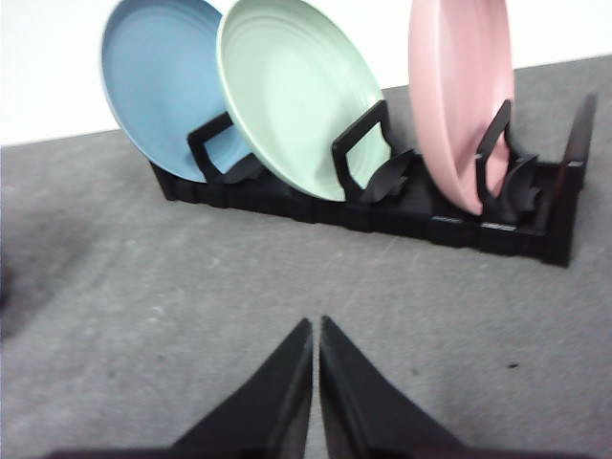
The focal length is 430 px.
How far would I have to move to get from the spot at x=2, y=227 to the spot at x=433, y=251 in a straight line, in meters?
Best guess: 0.498 m.
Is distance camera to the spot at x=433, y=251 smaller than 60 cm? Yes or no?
yes
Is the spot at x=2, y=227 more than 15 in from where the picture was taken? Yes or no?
yes
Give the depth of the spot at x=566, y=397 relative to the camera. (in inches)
That's 8.6 in.
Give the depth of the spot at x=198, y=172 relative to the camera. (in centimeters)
It's roughly 45.3 cm from the lens.
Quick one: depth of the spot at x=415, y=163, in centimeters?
About 43.9 cm from the camera.
